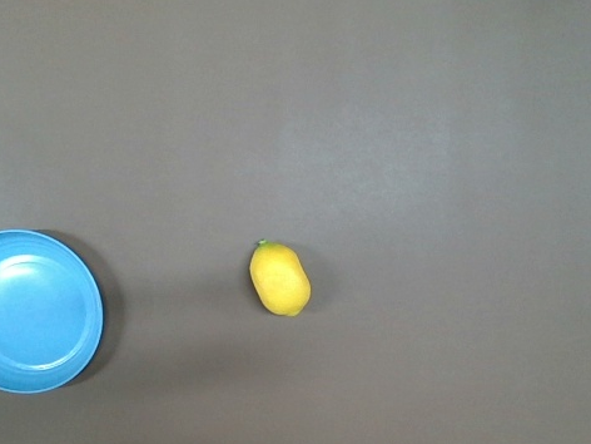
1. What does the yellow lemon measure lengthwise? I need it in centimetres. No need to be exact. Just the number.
9
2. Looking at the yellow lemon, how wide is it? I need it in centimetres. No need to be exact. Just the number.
6
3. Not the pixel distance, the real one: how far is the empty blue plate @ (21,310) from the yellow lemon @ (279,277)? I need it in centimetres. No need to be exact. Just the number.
32
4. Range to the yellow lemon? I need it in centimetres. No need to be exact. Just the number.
53
